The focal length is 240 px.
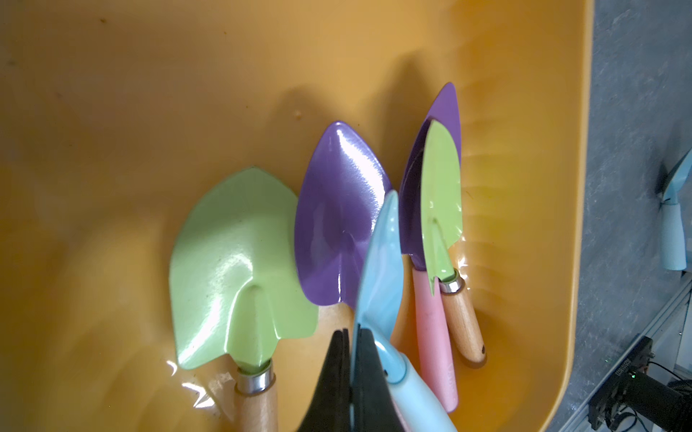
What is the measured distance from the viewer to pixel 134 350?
0.12m

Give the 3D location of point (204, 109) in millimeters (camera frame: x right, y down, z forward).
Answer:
(-66, -43, 111)

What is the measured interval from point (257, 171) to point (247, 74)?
4.3 centimetres

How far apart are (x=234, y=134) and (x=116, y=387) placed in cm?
11.7

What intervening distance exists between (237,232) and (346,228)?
5.7 cm

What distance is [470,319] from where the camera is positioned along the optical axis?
18.4cm

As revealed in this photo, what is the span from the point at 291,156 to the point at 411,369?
0.12 meters

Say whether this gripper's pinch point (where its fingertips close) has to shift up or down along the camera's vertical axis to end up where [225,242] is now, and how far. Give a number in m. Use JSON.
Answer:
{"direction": "up", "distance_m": 0.035}

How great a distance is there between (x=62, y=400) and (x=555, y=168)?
23.9 cm

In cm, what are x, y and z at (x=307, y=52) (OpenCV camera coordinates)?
(-2.1, -7.5, 12.4)

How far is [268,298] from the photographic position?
13.8 centimetres

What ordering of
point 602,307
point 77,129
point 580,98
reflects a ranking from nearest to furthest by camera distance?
point 77,129 < point 580,98 < point 602,307

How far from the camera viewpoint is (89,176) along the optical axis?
9.9cm

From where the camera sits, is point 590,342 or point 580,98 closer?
point 580,98

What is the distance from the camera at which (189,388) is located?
0.433ft

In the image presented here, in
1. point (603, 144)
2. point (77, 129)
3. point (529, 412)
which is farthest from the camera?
point (603, 144)

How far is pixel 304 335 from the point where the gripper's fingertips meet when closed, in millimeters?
70

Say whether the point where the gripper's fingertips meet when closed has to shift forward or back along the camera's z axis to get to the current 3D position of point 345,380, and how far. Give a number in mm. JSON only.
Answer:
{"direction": "back", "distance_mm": 26}

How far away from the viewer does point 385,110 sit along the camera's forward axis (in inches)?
5.82

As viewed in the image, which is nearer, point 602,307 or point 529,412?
point 529,412

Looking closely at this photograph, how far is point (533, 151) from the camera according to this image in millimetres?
141

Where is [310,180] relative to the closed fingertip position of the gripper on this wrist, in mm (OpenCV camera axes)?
(-20, -65, 28)

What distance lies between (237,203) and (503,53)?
0.537ft

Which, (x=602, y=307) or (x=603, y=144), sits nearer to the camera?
(x=603, y=144)

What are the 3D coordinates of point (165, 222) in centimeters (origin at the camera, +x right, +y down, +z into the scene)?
(-8.6, 0.6, 11.3)

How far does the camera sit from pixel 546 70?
123 millimetres

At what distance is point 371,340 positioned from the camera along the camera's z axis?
8.6 cm
